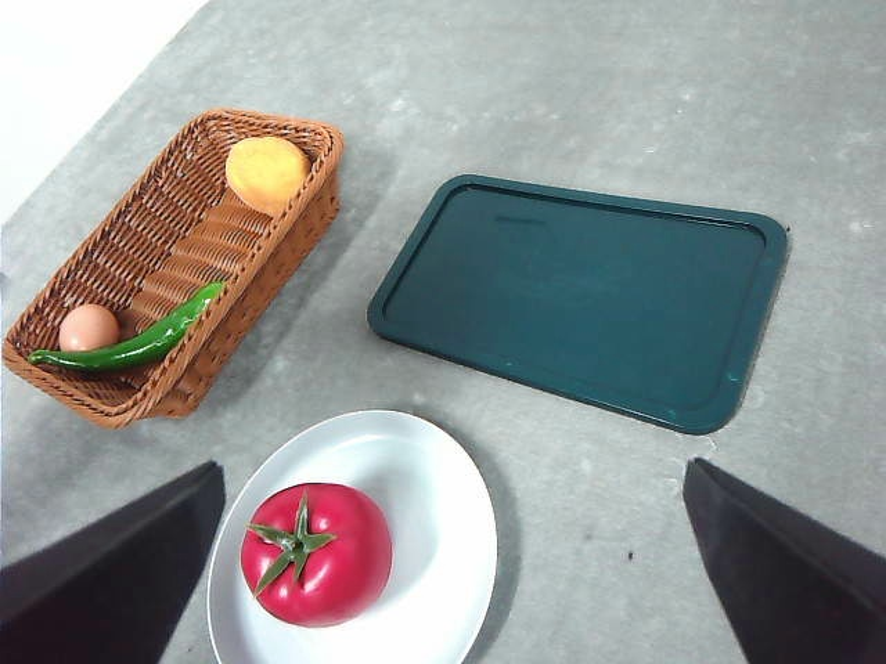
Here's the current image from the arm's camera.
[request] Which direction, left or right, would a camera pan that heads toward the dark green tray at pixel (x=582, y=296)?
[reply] Right.
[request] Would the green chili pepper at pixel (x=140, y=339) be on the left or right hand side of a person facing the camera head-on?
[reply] Right.
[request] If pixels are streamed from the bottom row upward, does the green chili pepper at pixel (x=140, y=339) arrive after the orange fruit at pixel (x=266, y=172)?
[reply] No.
